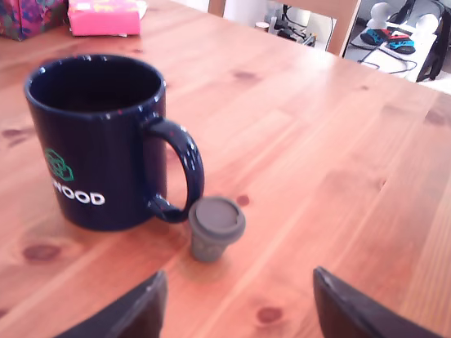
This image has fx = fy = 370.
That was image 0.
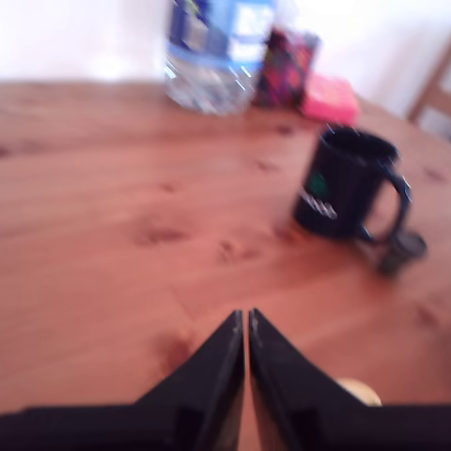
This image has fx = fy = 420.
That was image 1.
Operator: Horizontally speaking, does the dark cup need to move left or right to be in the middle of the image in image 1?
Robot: left
